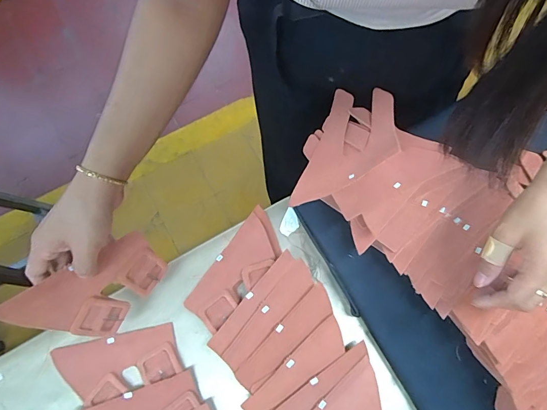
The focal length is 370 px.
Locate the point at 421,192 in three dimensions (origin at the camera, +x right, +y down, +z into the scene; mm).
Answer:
(177, -15, 422)

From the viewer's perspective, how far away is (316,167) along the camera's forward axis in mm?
483

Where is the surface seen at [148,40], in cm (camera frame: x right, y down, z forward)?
(-12.0, -16.0, 36.7)

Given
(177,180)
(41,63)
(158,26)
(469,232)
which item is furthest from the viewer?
(41,63)

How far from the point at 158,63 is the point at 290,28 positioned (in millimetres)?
172

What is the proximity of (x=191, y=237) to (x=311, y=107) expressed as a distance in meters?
0.82

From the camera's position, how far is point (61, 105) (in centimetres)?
154.9

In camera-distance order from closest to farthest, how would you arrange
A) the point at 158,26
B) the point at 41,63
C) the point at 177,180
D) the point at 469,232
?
the point at 158,26 < the point at 469,232 < the point at 177,180 < the point at 41,63

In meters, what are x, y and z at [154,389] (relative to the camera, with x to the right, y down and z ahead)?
(-0.140, 0.220, 0.450)

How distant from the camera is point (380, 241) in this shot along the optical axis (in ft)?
1.36

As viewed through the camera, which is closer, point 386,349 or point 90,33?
point 386,349

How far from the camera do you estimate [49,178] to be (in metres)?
1.42

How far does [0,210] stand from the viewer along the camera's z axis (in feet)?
4.64

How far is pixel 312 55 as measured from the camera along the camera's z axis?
476mm

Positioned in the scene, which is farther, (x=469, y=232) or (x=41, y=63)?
(x=41, y=63)

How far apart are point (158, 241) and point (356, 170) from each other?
95.1cm

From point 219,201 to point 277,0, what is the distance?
3.064ft

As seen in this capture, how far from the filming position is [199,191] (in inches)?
52.14

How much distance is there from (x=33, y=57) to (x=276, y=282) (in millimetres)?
1677

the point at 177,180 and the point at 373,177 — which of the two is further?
the point at 177,180

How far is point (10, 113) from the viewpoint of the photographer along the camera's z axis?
4.975 ft

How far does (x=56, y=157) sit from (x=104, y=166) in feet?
4.23

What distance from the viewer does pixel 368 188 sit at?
1.423 feet
